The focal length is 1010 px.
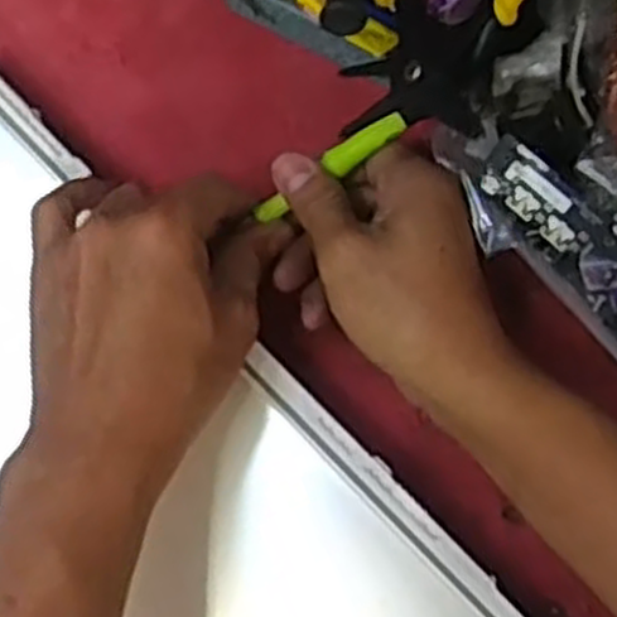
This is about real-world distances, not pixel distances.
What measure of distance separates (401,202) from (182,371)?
104mm

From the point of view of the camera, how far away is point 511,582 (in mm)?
432

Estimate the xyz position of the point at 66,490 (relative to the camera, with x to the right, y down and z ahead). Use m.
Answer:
(-0.077, 0.057, 0.349)

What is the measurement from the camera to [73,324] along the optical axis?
37.4 centimetres

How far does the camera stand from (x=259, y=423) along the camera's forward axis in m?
0.426

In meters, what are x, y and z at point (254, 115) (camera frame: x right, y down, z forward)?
(-0.026, -0.090, 0.475)

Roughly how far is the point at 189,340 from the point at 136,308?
0.021 meters

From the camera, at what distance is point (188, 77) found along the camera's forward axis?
1.577 ft

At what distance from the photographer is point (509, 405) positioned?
36.5 centimetres

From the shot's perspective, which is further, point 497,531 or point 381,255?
point 497,531

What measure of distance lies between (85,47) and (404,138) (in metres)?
0.168

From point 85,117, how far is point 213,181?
0.377 feet

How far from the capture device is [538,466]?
1.206 feet

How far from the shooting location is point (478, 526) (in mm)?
434

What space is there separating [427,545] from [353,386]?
0.074 m

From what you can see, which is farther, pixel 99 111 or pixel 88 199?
pixel 99 111

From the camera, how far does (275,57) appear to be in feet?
1.550

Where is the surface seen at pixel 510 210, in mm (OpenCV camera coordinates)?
(79, -38, 393)

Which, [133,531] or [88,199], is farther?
[88,199]

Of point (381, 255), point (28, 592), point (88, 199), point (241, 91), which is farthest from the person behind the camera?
point (241, 91)

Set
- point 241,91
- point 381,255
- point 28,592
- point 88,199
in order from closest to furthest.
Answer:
1. point 28,592
2. point 381,255
3. point 88,199
4. point 241,91

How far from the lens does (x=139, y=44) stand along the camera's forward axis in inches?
19.11

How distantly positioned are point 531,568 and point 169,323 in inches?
7.22
